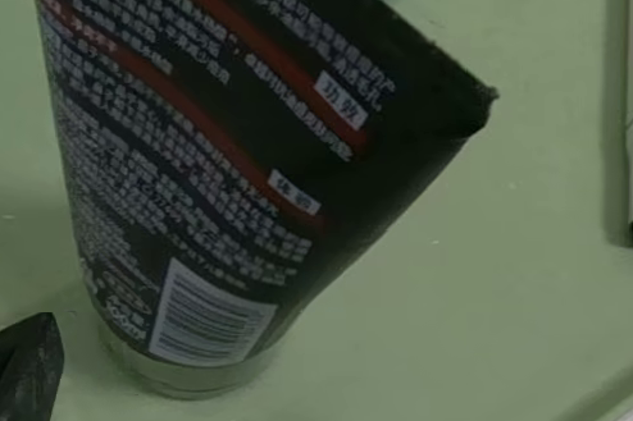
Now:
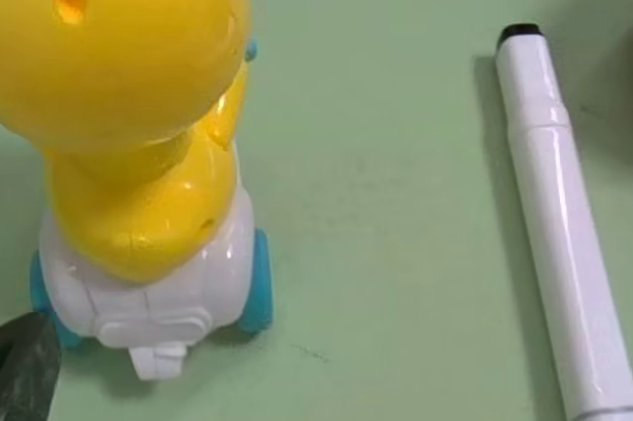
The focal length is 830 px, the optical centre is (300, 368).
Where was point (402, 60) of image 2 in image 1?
out of view
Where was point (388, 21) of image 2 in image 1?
out of view
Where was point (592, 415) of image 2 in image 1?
out of view
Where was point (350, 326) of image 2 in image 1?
[460, 14]
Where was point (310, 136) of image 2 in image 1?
out of view
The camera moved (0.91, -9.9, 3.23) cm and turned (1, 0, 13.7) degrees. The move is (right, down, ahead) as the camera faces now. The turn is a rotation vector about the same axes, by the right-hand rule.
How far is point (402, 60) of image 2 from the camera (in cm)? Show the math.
In image 1: out of view, so can't triangulate
Depth: about 24.4 cm
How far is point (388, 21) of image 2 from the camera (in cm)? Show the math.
In image 1: out of view, so can't triangulate
Depth: about 24.8 cm
